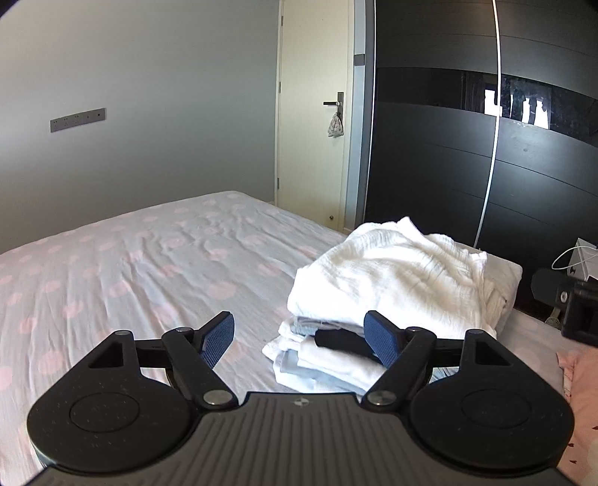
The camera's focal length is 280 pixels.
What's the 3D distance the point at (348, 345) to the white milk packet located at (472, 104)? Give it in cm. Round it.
This image doesn't seem to have a white milk packet in it.
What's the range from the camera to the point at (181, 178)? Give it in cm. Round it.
roughly 200 centimetres
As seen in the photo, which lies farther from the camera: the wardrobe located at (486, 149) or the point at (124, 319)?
the wardrobe located at (486, 149)
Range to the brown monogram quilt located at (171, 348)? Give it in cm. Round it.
I don't see the brown monogram quilt anywhere in the frame.
